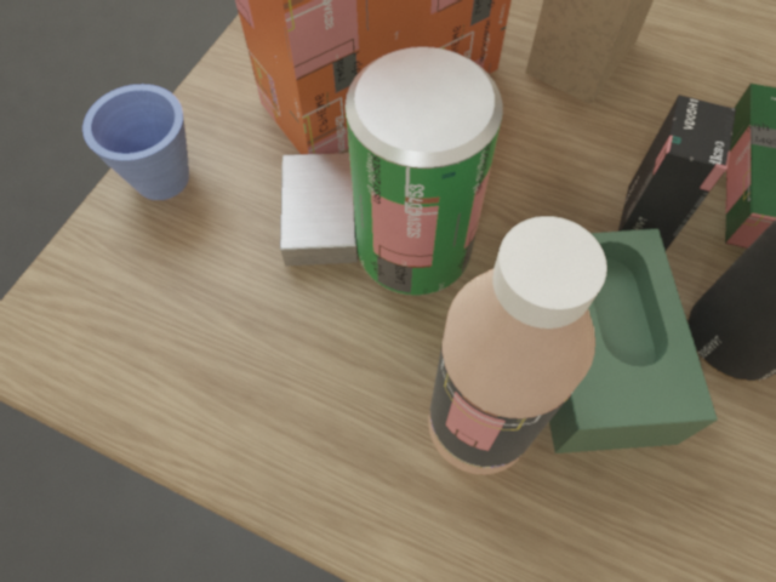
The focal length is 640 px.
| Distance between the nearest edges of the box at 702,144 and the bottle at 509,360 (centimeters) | 11.4 |
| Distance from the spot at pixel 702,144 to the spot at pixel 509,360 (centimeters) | 18.2 |
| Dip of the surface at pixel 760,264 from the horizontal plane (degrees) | 90 |
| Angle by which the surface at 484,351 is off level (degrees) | 68 |
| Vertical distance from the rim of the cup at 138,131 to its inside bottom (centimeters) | 4.5 |
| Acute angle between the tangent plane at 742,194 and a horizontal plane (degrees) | 90 |
